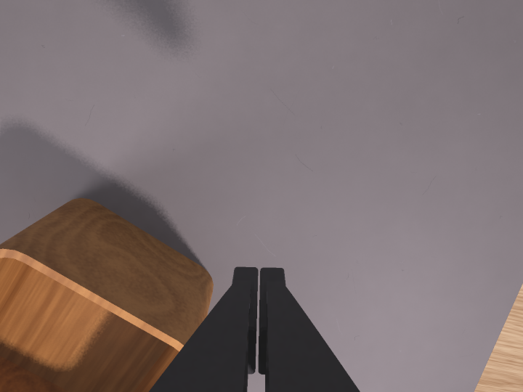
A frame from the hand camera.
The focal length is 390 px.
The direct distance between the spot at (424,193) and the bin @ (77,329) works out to 246mm.
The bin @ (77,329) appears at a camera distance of 264mm.
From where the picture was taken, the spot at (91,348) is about 269mm away.
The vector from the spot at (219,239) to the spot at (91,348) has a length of 121mm.
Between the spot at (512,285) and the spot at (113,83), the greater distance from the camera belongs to the spot at (512,285).
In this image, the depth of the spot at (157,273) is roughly 217mm.
